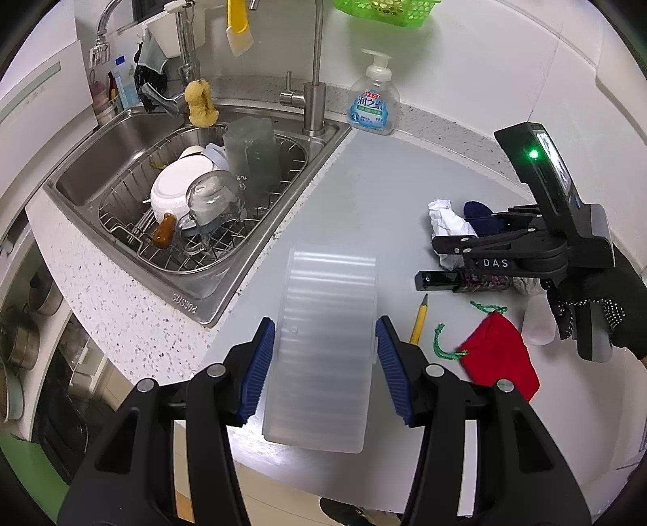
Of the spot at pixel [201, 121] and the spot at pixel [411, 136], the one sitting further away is the spot at pixel [411, 136].
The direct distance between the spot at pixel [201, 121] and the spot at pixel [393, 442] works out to 0.51 m.
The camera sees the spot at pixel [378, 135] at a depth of 0.39 m.
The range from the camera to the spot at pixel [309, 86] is 0.31 m.
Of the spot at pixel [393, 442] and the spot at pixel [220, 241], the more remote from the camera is the spot at pixel [220, 241].
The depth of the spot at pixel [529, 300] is 0.22 m.
